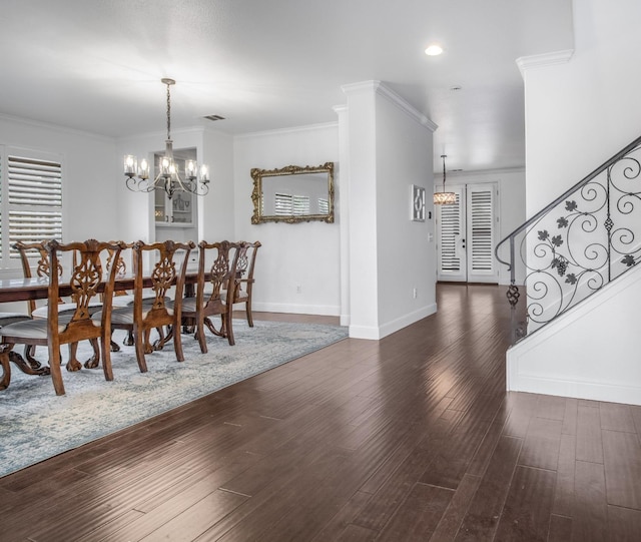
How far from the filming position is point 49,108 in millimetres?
5867

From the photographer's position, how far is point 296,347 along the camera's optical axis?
4.77 m

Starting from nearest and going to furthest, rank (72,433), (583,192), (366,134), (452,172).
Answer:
(72,433), (583,192), (366,134), (452,172)

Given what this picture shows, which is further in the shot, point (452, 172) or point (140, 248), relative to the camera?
point (452, 172)

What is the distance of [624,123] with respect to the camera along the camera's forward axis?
403cm

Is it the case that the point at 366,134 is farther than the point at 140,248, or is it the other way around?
the point at 366,134

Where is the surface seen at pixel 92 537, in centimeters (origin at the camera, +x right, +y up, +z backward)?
(-75, -88, -169)

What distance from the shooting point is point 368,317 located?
207 inches

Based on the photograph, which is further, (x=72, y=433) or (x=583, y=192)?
(x=583, y=192)

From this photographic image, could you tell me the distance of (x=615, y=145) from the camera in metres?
4.06

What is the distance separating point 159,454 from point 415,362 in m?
2.36

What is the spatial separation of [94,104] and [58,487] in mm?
4806

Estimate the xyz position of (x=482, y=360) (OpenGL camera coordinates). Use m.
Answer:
(1.34, -0.74, -4.23)

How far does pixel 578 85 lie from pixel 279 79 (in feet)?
8.60

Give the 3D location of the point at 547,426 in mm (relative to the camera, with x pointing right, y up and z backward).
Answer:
(1193, -816, -2691)

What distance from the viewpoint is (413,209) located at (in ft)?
20.3

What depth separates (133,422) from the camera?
9.24ft

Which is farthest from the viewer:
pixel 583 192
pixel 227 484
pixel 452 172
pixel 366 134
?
pixel 452 172

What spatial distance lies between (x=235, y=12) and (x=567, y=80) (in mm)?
2719

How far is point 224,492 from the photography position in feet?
6.57

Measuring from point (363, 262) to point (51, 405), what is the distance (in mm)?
3117

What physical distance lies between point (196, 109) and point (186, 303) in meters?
2.57

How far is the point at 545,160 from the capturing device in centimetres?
430
